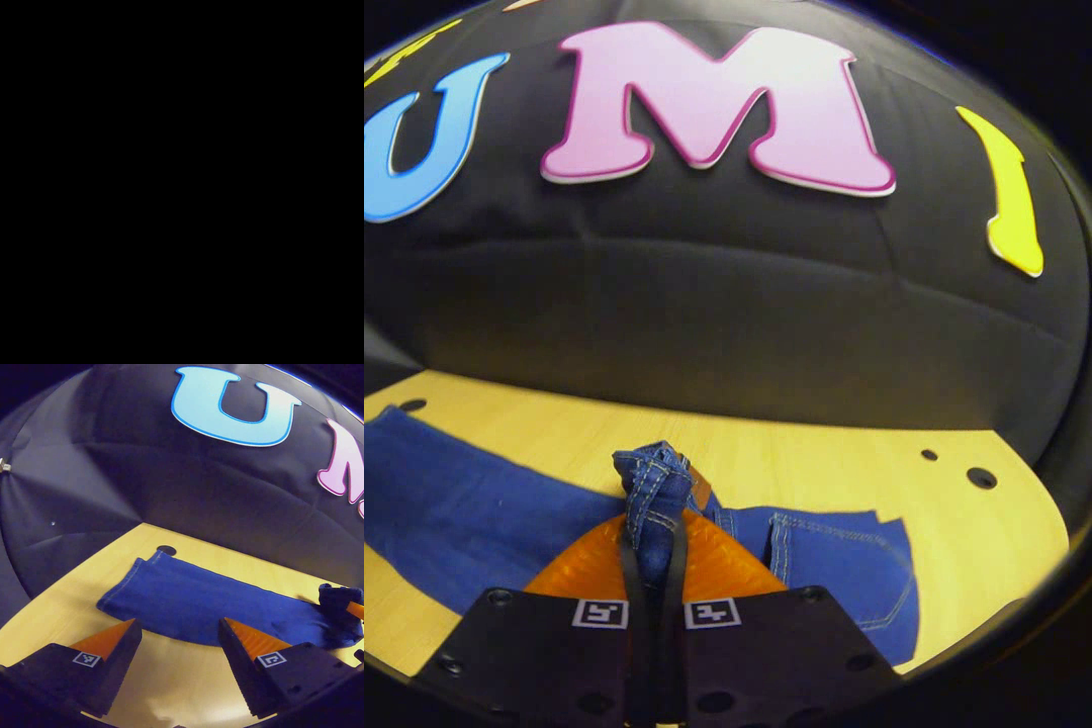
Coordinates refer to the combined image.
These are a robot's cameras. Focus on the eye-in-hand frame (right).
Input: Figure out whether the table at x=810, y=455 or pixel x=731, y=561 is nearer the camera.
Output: pixel x=731, y=561
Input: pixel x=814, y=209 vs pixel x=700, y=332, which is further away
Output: pixel x=700, y=332
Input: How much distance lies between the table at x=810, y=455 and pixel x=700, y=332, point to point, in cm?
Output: 21.6
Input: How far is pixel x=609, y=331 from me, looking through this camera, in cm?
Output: 35.6
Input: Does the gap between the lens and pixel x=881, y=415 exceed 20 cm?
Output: yep
